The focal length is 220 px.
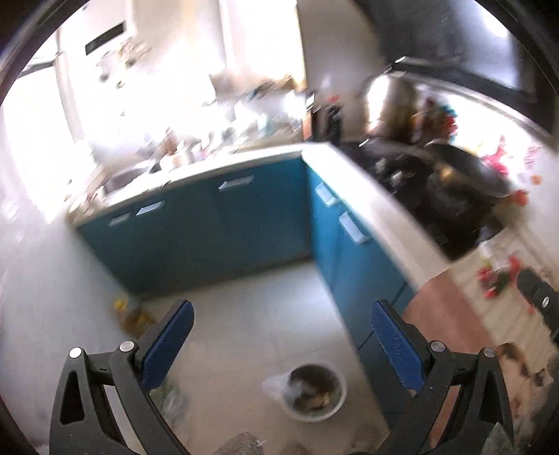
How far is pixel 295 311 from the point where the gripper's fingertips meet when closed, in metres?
1.107

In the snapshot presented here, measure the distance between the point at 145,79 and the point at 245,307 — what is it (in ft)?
4.437

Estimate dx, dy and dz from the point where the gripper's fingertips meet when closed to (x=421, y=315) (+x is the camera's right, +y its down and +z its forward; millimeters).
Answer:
(293, 129, 231)

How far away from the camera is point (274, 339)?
105.4 centimetres

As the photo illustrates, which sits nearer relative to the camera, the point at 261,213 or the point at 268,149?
the point at 268,149

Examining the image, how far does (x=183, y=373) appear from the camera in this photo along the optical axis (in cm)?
91.2

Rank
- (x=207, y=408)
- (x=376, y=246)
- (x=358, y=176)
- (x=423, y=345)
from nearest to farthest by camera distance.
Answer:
(x=423, y=345), (x=376, y=246), (x=358, y=176), (x=207, y=408)

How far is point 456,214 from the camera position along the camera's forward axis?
17.85 inches

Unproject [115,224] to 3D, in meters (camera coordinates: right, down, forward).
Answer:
(-0.813, -0.061, 0.813)

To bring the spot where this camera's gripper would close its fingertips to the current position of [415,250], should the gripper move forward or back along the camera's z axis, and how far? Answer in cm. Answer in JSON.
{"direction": "forward", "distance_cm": 27.8}

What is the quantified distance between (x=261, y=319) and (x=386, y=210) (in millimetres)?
912

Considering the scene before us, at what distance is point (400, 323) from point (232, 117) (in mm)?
981

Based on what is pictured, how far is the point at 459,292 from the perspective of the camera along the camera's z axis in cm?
31.3

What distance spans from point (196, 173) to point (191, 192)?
0.293 ft

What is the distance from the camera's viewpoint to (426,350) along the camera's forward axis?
62 mm

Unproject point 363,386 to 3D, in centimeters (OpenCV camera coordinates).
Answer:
(39.3, 72.0, 80.5)

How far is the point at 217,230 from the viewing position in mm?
1030

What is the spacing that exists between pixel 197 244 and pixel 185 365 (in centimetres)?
68.2

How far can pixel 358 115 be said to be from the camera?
2.816 feet

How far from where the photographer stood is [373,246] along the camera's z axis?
0.547 meters

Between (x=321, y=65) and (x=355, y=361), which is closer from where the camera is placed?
(x=321, y=65)

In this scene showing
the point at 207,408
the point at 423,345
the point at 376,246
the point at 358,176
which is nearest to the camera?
the point at 423,345

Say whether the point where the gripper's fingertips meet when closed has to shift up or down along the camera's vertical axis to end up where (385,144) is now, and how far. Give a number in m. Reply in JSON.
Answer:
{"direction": "up", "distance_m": 0.261}

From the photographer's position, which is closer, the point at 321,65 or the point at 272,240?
the point at 321,65

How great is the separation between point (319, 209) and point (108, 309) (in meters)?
1.277

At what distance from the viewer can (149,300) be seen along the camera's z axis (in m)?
1.267

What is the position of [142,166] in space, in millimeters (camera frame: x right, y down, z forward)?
(-855, -435, 1065)
